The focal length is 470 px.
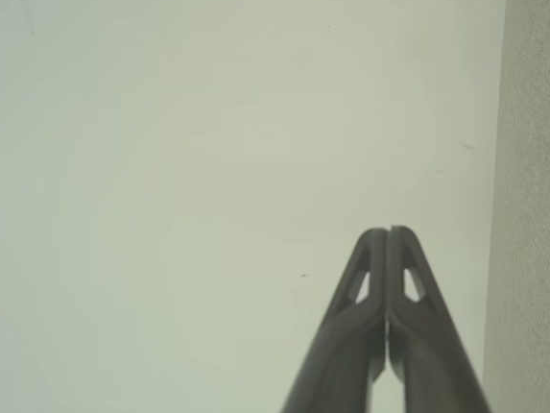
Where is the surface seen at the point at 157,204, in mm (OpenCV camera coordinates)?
(-142, -2, 659)

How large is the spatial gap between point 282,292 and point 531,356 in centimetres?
38.4

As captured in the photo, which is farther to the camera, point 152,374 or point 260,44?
point 152,374

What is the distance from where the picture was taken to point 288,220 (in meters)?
0.635

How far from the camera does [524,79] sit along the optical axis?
0.355 metres

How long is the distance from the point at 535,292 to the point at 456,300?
352 millimetres

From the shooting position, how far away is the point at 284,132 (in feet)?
1.987

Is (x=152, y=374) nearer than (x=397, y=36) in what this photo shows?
No

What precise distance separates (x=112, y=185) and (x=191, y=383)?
308 millimetres

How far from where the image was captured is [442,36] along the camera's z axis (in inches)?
21.54

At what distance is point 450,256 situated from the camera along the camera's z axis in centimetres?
64.1

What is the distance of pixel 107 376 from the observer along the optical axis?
0.761 metres

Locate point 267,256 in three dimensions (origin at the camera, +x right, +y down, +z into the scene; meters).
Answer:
(-0.008, 0.067, 0.655)

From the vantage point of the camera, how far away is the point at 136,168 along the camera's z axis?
64.8 centimetres

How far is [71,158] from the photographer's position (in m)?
0.662

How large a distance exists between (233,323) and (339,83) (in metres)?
0.360

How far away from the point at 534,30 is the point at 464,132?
25.5 centimetres

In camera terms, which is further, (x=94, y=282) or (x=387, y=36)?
(x=94, y=282)

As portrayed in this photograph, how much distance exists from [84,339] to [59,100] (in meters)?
0.330

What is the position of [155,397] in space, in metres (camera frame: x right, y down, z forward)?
(-0.174, 0.287, 0.762)

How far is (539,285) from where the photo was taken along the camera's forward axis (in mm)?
308
